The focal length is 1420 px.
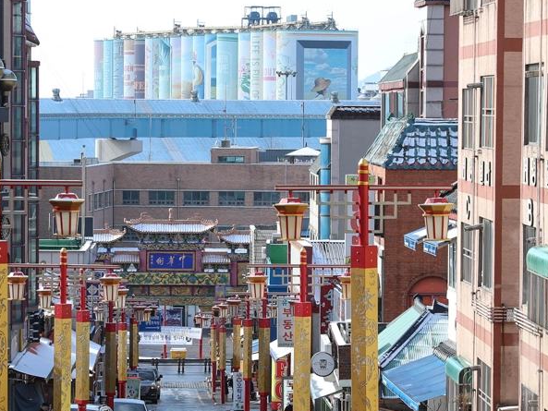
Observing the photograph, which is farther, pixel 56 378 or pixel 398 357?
pixel 398 357

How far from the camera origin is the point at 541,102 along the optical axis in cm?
2576

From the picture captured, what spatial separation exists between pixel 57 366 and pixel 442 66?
28001 millimetres

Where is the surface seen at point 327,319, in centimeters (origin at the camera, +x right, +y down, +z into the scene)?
(254, 541, 6796)

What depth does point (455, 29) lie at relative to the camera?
187ft

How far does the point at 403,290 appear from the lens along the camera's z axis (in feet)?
169

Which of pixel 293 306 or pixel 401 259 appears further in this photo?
pixel 401 259

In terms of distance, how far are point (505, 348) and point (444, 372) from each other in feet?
23.0

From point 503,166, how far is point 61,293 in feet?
37.3

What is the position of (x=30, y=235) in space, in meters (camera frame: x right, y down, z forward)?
(-11.76, 1.43, 68.37)

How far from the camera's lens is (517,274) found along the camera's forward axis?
2988 centimetres

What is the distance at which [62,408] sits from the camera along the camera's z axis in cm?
3201

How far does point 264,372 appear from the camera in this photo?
6167 centimetres

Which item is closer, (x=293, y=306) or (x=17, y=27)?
(x=293, y=306)

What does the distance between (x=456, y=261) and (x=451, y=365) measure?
3524 millimetres

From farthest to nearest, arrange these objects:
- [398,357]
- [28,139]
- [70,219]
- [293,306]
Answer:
[28,139] > [398,357] > [293,306] > [70,219]

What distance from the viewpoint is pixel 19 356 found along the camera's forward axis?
52.2 metres

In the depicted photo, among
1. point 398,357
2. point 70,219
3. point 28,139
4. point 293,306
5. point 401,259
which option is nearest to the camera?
point 70,219

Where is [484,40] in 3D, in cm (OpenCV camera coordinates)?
(464, -365, 3168)

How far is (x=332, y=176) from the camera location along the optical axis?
249ft

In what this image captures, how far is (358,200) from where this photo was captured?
1999 centimetres

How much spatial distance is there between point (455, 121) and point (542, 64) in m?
26.7

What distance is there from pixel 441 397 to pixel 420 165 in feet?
47.1
